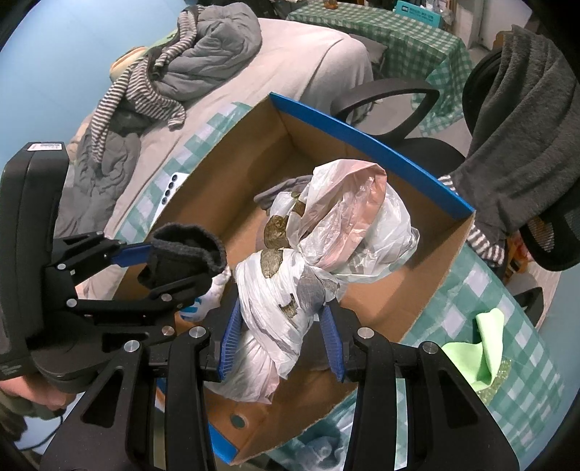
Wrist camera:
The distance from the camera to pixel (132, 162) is 814 millimeters.
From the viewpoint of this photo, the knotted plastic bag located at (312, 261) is 97 millimeters away.
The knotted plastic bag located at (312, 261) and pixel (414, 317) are 88 millimeters apart.
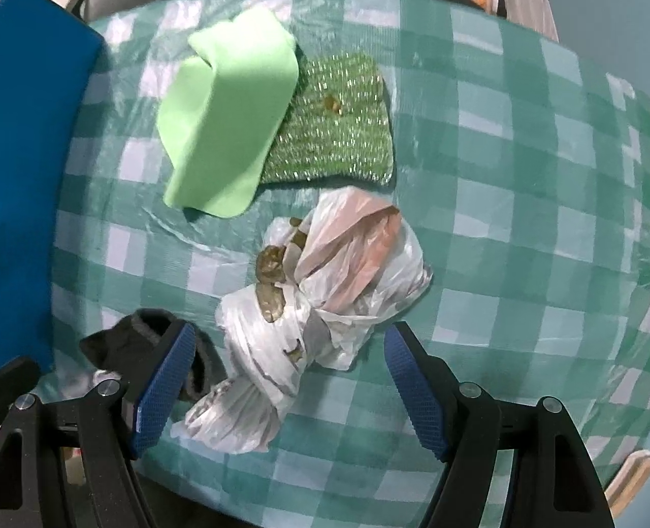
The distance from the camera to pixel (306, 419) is 168 millimeters.
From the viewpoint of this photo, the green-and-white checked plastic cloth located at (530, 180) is 148 millimeters away.
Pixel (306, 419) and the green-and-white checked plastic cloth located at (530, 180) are 188 millimeters apart.
